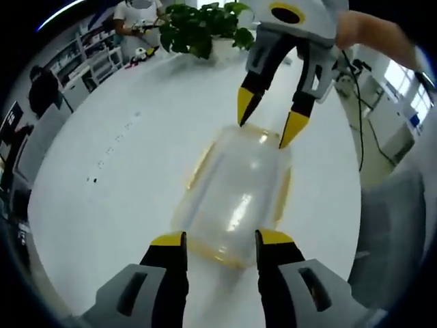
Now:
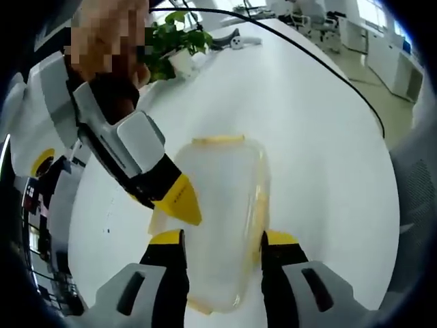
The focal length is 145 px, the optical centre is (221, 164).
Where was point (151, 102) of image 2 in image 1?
[174, 70]
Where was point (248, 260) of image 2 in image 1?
[252, 231]
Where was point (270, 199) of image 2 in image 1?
[277, 187]
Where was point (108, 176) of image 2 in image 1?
[108, 124]
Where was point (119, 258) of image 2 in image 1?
[102, 213]
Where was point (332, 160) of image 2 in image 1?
[322, 176]
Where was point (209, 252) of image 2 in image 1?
[220, 219]
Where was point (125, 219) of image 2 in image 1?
[123, 172]
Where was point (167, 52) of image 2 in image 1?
[214, 34]
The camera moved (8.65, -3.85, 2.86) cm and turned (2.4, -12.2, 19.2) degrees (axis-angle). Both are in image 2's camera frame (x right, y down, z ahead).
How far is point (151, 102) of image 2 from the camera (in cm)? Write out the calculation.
Match in image 1: (174, 70)
Lens distortion: too large to triangulate
Estimated depth ≈ 48.7 cm
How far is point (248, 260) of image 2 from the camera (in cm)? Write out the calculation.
Match in image 1: (252, 231)
Lens distortion: too large to triangulate
Estimated depth ≈ 15.0 cm
